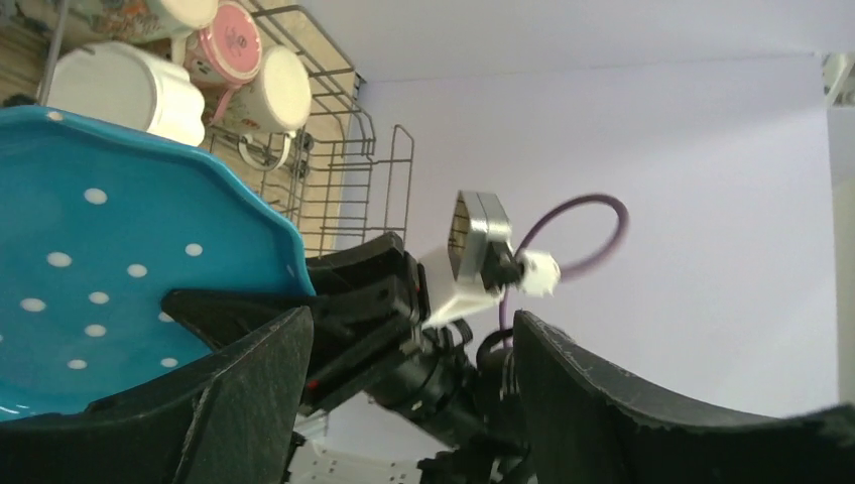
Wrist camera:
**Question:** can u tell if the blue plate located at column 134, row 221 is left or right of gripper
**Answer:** Left

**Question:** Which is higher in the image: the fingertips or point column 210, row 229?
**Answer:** Point column 210, row 229

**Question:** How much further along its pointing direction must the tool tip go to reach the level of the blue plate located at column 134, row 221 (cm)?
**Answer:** Approx. 5.4 centimeters

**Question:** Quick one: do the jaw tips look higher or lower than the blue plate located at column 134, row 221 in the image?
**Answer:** Lower

